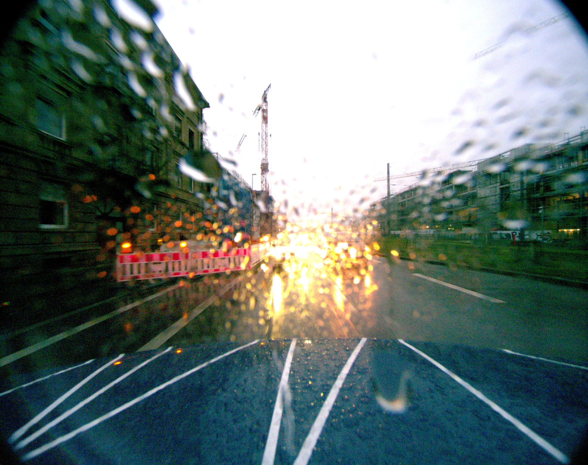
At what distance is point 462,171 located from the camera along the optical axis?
195ft

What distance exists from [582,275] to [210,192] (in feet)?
84.8

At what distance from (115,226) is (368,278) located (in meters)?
13.5

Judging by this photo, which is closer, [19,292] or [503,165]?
[19,292]

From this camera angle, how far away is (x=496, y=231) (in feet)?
146

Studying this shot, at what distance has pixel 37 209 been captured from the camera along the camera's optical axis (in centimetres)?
749

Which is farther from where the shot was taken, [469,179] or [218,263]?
[469,179]

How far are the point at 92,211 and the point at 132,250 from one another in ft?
10.7

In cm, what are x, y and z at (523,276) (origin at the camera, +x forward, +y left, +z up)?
(694, -768, -139)

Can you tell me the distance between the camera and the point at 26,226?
23.5 ft

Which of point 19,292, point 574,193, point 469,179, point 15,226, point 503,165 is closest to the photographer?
point 19,292

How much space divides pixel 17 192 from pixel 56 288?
12.1ft

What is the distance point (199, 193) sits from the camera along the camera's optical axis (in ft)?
66.0

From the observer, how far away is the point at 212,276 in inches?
309

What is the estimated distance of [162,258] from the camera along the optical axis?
717 centimetres

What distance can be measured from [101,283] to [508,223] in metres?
71.2

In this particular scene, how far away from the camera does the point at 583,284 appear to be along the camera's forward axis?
5822mm

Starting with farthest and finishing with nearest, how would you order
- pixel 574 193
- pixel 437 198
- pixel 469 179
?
pixel 437 198
pixel 469 179
pixel 574 193

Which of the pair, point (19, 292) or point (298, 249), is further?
point (298, 249)

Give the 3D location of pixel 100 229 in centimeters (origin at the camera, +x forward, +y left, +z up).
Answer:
(1067, 1006, 28)

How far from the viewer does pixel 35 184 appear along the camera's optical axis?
7.46 metres

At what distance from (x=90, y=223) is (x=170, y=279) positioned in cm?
572

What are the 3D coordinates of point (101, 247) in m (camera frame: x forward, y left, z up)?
(10.73, 10.07, -0.64)
